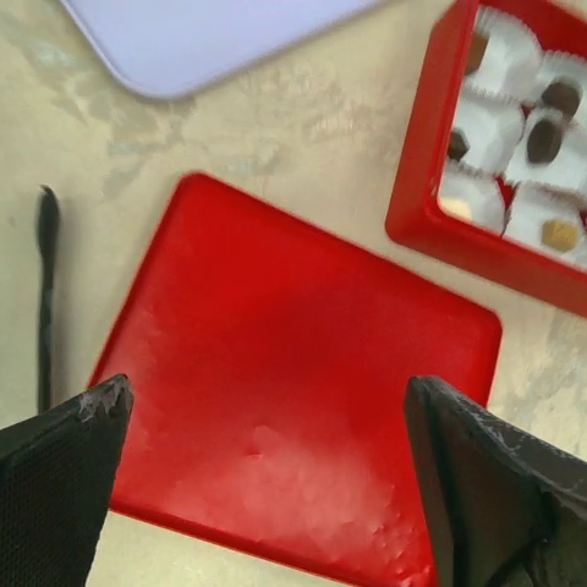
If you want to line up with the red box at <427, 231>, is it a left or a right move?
Right

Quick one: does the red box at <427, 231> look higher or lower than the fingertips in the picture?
Higher

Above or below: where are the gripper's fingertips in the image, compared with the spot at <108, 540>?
Above

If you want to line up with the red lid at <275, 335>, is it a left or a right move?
Left

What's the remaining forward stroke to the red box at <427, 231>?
17.8 cm

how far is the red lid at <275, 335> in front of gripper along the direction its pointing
12.7 cm

